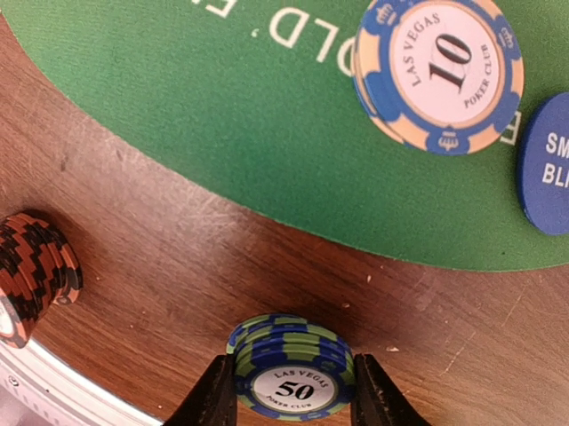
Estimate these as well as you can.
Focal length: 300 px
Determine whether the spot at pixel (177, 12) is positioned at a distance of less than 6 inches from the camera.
Yes.
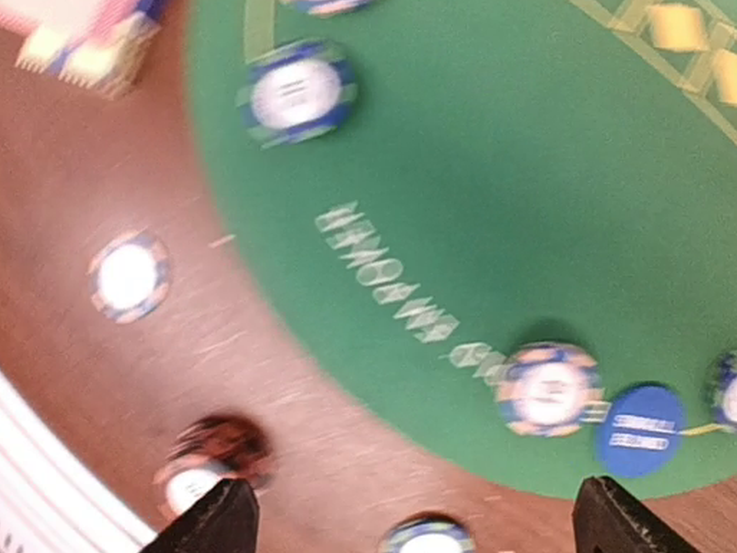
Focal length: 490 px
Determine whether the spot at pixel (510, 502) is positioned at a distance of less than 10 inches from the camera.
Yes.
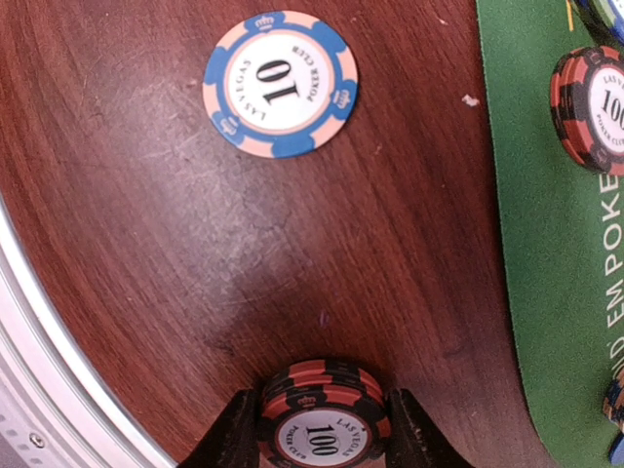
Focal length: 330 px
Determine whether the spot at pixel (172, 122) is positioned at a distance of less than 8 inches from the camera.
Yes.
